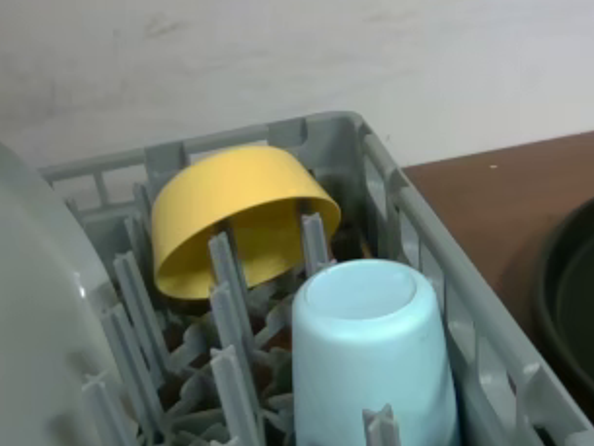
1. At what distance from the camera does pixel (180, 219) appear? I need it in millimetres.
Maybe 350 mm.
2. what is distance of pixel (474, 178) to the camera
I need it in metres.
It's about 0.584 m away.
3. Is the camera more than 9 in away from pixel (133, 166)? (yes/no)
yes
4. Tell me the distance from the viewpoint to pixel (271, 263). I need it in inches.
Roughly 17.3 in from the viewpoint.
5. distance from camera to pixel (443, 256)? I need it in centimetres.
I'd estimate 28.1 cm.
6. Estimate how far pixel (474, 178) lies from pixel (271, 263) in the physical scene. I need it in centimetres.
Somewhere around 24.1 cm.
